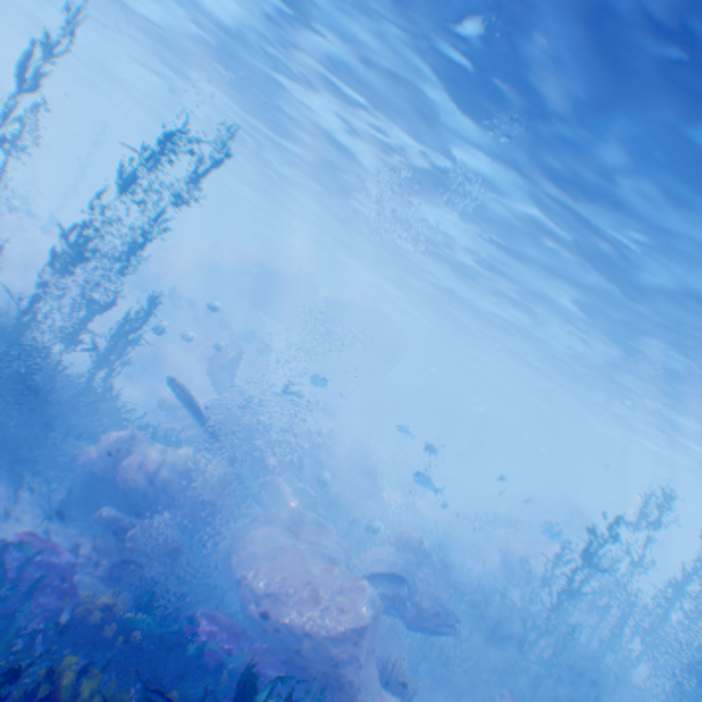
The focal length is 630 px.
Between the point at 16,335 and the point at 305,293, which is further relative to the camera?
the point at 305,293

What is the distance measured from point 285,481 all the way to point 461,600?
22.5 ft

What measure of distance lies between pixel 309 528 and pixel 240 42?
16.9m

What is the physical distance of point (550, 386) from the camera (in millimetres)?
50495

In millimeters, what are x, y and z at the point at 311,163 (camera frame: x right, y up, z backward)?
(-1824, 9294, -31815)

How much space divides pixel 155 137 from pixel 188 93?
84.4ft

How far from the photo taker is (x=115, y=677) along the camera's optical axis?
8514 millimetres

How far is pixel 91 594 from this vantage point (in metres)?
9.58

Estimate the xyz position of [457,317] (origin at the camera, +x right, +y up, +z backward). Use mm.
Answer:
(8217, 2507, -47272)

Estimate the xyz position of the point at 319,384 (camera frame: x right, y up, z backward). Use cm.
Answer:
(-93, -109, -2036)

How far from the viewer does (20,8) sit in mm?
41514

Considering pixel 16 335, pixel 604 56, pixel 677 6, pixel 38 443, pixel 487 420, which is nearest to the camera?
pixel 677 6

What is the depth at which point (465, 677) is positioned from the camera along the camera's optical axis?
17123 mm

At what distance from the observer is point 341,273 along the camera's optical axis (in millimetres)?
67301

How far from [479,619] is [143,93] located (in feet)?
125

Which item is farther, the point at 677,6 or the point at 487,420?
the point at 487,420

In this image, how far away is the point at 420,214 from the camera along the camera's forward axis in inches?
1109

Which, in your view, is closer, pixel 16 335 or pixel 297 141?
pixel 16 335

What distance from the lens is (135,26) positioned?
29.0 metres

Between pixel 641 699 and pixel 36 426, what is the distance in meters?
20.8

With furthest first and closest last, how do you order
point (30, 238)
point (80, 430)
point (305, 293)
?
point (305, 293)
point (30, 238)
point (80, 430)

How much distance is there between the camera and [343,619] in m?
11.2

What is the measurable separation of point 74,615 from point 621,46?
12.6 meters
